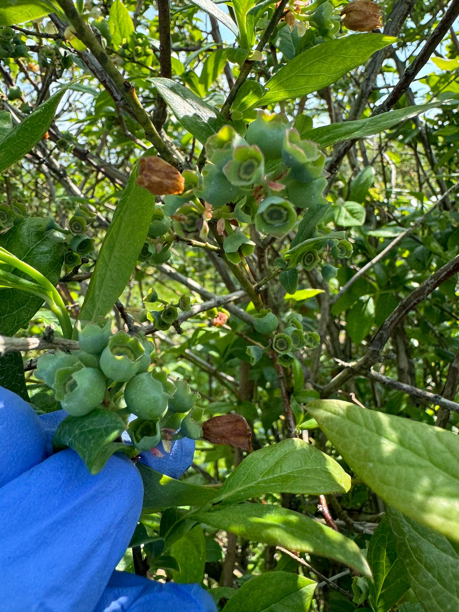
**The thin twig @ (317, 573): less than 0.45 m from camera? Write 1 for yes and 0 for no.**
1

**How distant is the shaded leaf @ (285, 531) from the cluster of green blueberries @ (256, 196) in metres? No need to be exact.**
0.08 m.

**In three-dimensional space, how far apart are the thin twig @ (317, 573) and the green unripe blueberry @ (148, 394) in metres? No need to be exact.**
0.11 m.

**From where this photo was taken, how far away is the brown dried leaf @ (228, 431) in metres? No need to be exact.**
0.19 m.

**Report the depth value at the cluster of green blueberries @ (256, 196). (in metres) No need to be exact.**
0.17 m.

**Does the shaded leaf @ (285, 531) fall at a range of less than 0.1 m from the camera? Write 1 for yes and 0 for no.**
0

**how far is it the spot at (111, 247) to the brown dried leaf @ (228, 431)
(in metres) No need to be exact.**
0.06 m.

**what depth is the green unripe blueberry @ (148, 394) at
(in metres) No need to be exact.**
0.16 m.

